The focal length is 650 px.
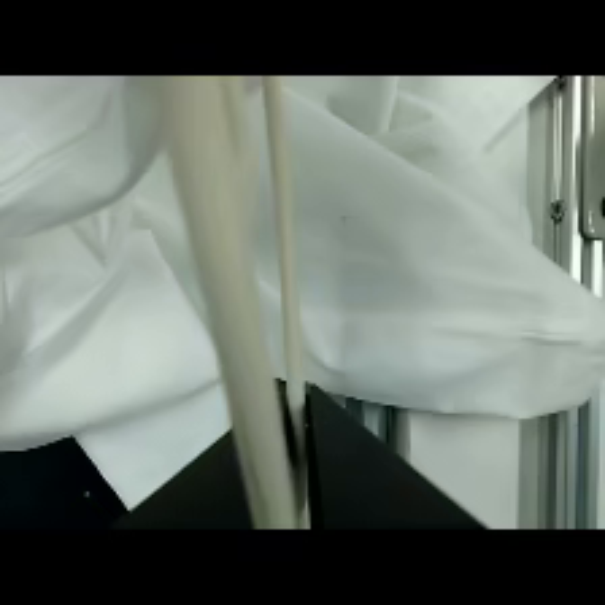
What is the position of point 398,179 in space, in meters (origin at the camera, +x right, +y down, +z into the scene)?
(0.050, -0.058, 0.280)

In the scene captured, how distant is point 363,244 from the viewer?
0.28 m

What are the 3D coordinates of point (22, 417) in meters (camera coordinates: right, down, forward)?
(-0.096, 0.039, 0.240)

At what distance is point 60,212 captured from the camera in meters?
0.25

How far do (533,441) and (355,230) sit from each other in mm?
135

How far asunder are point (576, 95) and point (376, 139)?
110 mm

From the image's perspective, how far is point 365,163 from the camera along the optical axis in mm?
280

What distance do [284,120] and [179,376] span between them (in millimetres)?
115

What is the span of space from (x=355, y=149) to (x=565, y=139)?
0.11 m

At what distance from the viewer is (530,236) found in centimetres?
29.4

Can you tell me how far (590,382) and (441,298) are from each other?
0.08m

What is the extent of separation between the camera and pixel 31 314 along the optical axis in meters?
0.24

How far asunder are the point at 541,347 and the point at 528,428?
5.5cm

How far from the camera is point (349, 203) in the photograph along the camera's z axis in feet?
0.92

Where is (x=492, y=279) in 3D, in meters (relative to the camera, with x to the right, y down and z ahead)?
(0.090, -0.014, 0.276)

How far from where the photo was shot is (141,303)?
0.26 meters

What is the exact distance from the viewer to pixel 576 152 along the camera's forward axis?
0.31 metres

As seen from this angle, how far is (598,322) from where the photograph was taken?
27.5 cm
